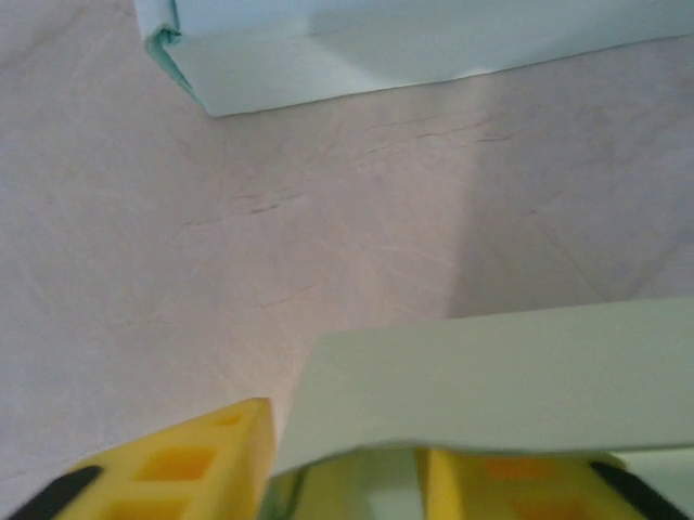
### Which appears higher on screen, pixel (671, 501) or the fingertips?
the fingertips

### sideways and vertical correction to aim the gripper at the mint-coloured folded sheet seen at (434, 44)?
0.022 m right and 0.075 m up

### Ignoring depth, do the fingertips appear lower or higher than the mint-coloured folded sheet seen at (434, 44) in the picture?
lower

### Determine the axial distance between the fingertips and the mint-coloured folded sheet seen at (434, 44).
0.048 m

